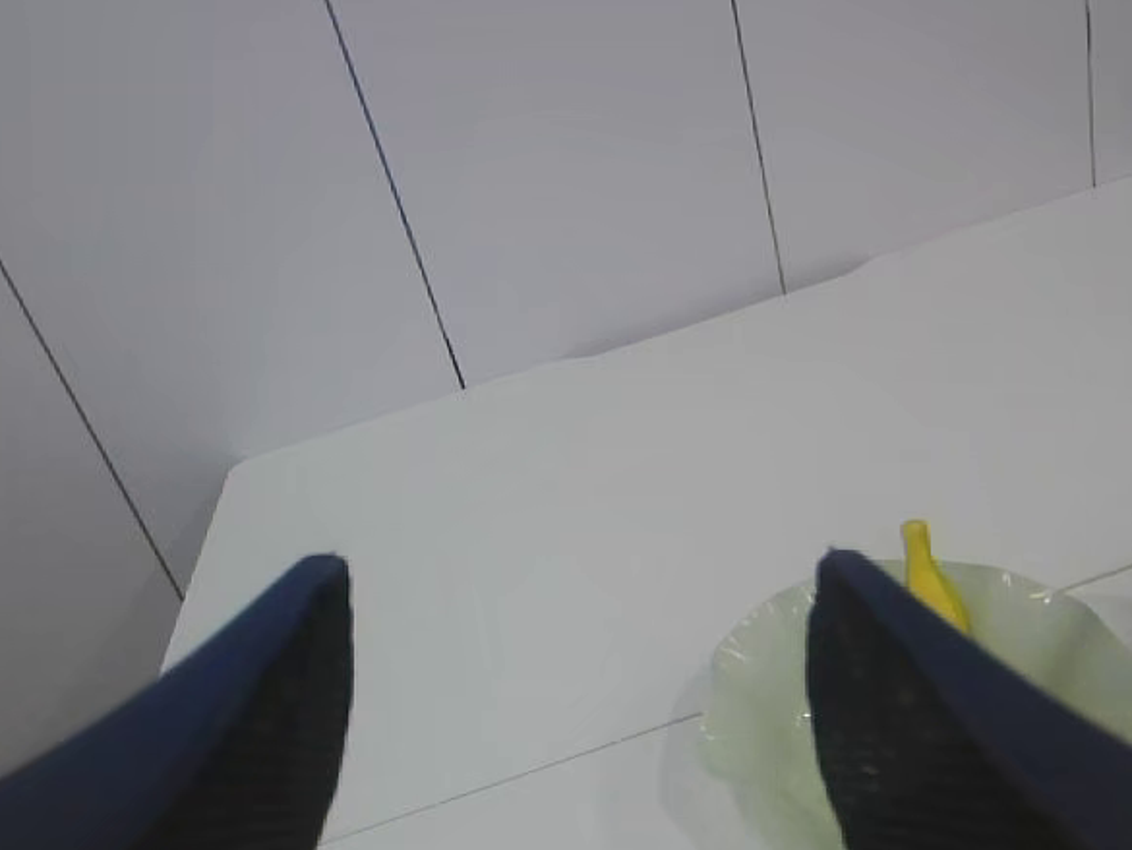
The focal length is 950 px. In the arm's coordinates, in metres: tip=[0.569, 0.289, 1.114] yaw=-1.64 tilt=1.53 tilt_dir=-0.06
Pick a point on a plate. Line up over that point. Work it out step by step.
Plate: pixel (773, 709)
Going straight down, the gripper lands: below the image
Error right in the image ≈ 0.045 m
Error up in the image ≈ 0.308 m
Image right, in the arm's axes = (cos(yaw), sin(yaw)) = (cos(-1.64), sin(-1.64)) = (-0.069, -0.998)
Image up, in the arm's axes = (-sin(yaw), cos(yaw)) = (0.998, -0.069)
Move = error right × image right + error up × image up = 0.045 × (-0.069, -0.998) + 0.308 × (0.998, -0.069) = (0.304, -0.066) m
Target = tip + move = (0.569, 0.289) + (0.304, -0.066) = (0.873, 0.223) m
Distance to move = √(0.304² + (-0.066)²) = 0.311 m
Lined up before moving (within 0.02 m)? 0.311 ≥ 0.02, so no
